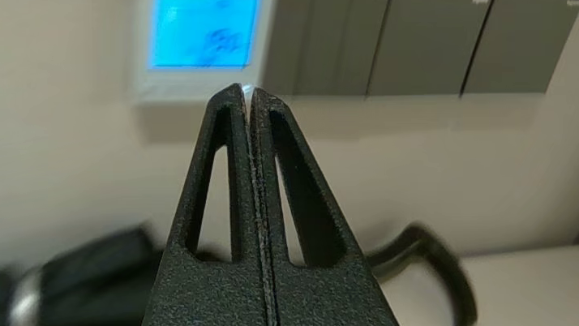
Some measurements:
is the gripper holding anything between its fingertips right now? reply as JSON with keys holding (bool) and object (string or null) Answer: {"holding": false, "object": null}
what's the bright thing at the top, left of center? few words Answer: a lit blue screen
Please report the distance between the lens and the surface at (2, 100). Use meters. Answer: 0.315 meters
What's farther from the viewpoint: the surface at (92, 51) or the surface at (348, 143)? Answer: the surface at (348, 143)
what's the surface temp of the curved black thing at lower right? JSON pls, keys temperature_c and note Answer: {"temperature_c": null, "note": "can't tell temperature from a photo"}
